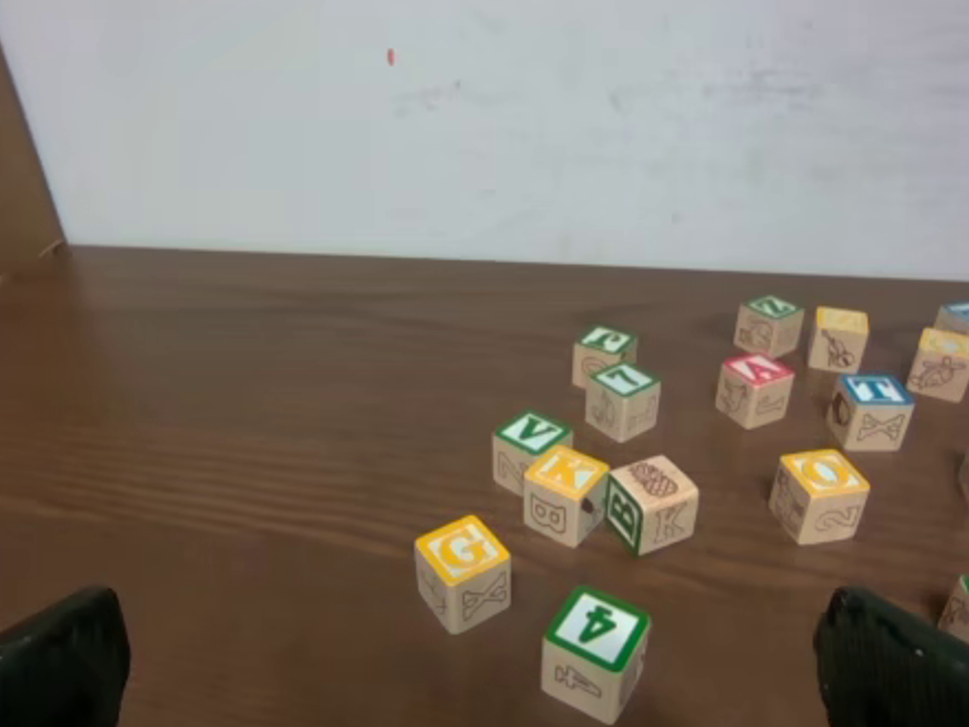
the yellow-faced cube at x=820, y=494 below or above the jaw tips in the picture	Above
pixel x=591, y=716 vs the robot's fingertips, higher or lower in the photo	Lower
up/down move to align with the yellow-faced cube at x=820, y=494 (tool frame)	Down: 11.4 cm
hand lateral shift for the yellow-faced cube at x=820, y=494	Right: 15.7 cm
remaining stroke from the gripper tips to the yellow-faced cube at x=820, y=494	18.9 cm
